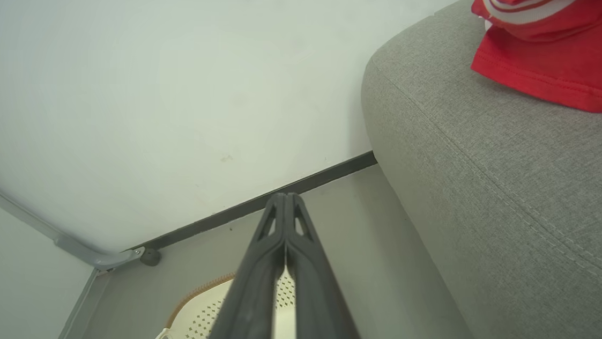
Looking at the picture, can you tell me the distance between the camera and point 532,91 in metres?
0.213

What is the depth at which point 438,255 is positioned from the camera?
12.78 inches

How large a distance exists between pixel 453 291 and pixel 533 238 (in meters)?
0.184

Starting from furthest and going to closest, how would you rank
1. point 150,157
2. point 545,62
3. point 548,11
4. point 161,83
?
point 150,157, point 161,83, point 545,62, point 548,11

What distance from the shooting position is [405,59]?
14.74 inches

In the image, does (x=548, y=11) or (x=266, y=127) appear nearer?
(x=548, y=11)

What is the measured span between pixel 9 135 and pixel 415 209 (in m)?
0.905

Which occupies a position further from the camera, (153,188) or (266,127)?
(153,188)

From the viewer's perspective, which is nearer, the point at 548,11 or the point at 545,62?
the point at 548,11

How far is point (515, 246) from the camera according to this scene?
0.180m

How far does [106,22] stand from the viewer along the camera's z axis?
0.489 meters

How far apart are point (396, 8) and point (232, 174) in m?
0.523

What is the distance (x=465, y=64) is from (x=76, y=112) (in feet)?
2.435

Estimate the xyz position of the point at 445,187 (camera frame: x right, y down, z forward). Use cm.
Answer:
(13.9, 1.7, 25.4)

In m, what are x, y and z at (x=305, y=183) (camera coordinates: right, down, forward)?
(0.012, 0.038, 0.753)

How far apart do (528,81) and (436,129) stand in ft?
0.265

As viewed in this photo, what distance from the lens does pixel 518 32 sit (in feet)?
0.656

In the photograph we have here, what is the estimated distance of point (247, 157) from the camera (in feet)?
2.270

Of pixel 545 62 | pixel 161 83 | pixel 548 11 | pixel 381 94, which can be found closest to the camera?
pixel 548 11

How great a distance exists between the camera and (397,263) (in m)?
0.518

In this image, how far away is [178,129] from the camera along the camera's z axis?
0.631 m

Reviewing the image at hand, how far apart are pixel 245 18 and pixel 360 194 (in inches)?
18.10

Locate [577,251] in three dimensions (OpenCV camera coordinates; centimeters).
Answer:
(16.4, 4.8, 14.7)
